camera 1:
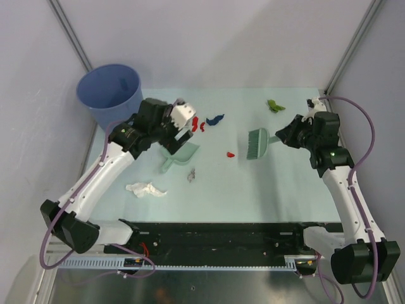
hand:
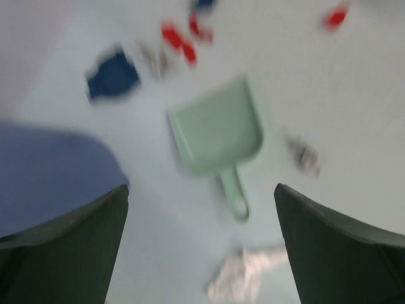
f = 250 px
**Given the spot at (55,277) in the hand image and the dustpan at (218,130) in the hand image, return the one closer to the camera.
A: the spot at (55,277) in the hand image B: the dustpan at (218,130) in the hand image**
A: the spot at (55,277) in the hand image

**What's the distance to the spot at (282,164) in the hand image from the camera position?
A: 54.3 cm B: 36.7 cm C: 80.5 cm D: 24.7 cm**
B: 36.7 cm

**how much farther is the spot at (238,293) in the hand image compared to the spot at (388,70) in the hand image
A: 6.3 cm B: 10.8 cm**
A: 6.3 cm

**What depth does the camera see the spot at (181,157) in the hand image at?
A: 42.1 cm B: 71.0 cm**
A: 42.1 cm

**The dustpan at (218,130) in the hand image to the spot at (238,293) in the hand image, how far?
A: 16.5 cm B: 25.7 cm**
B: 25.7 cm

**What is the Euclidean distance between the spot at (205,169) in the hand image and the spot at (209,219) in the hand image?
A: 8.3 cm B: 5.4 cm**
A: 8.3 cm

